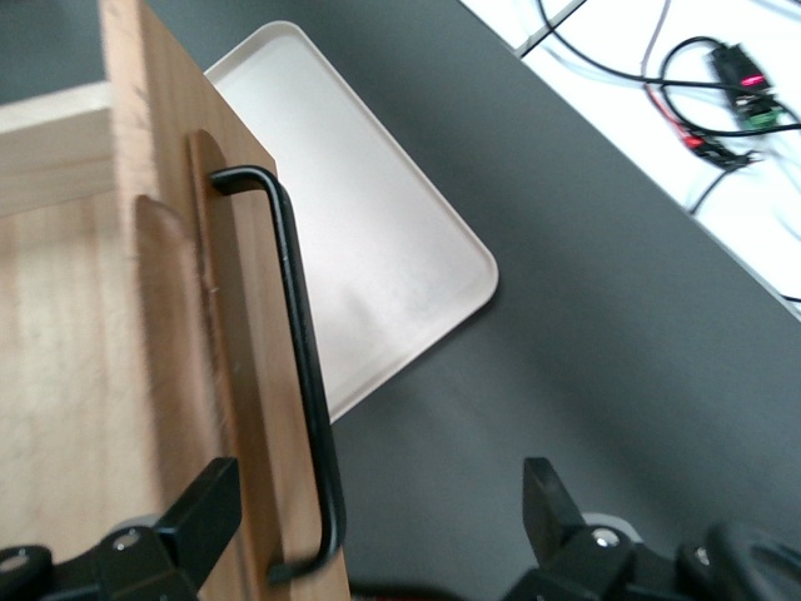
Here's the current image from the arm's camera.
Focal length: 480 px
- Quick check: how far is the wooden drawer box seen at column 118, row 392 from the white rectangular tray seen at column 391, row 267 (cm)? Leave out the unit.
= 27.6
